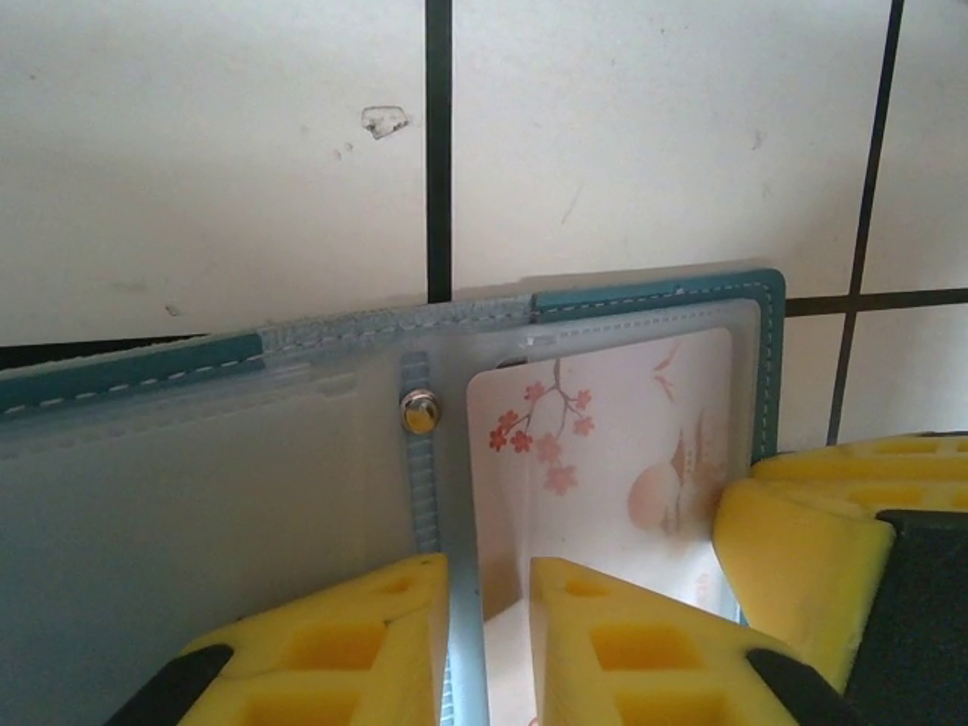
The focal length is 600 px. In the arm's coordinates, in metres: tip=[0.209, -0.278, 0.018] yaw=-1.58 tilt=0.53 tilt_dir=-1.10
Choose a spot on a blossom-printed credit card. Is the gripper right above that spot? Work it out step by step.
Blossom-printed credit card: pixel (605, 454)
Going straight down, the gripper lands at: (467, 560)
Gap right in the picture ~ 0.029 m
Gap up in the picture ~ 0.014 m
Picture right, in the arm's axes = (cos(yaw), sin(yaw)) = (cos(-1.58), sin(-1.58)) = (-0.009, -1.000)
Picture up, in the arm's axes = (-sin(yaw), cos(yaw)) = (1.000, -0.009)
Move = gap right * picture right + gap up * picture up = 0.029 * (-0.009, -1.000) + 0.014 * (1.000, -0.009) = (0.014, -0.029) m
Target = tip + move = (0.209, -0.278) + (0.014, -0.029) = (0.223, -0.307) m
Distance to move = sqrt(0.014**2 + (-0.029)**2) = 0.032 m
Lined up (within 0.02 m)? 0.032 >= 0.02, so no
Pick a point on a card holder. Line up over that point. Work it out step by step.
Card holder: pixel (651, 294)
Going straight down, the gripper lands at: (467, 560)
Gap right in the picture ~ 0.038 m
Gap up in the picture ~ 0.043 m
Picture right, in the arm's axes = (cos(yaw), sin(yaw)) = (cos(-1.58), sin(-1.58)) = (-0.009, -1.000)
Picture up, in the arm's axes = (-sin(yaw), cos(yaw)) = (1.000, -0.009)
Move = gap right * picture right + gap up * picture up = 0.038 * (-0.009, -1.000) + 0.043 * (1.000, -0.009) = (0.043, -0.038) m
Target = tip + move = (0.209, -0.278) + (0.043, -0.038) = (0.252, -0.316) m
Distance to move = sqrt(0.043**2 + (-0.038)**2) = 0.057 m
Lined up before moving (within 0.02 m)? 0.057 >= 0.02, so no
